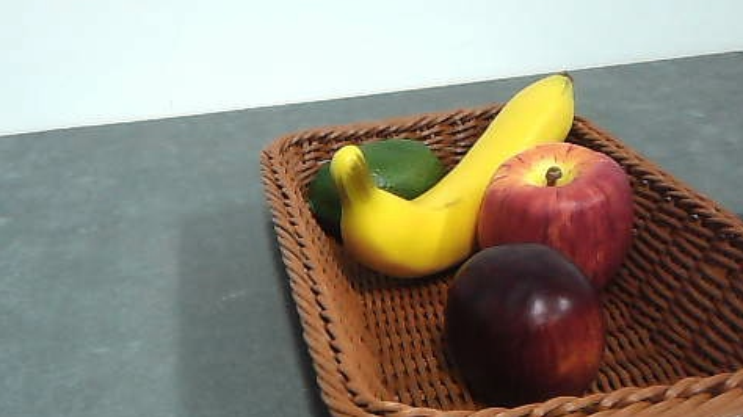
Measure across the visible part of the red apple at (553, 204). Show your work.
Real span ~ 6.6 cm
Opposite edges: (490, 182), (631, 231)
Span in the image = sqrt((631 - 490)**2 + (231 - 182)**2) = 149 px
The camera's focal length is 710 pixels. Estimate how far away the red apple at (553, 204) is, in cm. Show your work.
Depth = focal length * real span / span in the image = 710 * 6.6 / 149 = 31.4 cm
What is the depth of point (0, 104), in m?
0.67
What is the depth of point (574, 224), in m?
0.31
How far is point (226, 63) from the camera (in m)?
0.68
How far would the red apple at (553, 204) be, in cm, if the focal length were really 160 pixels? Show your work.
Depth = focal length * real span / span in the image = 160 * 6.6 / 149 = 7.1 cm
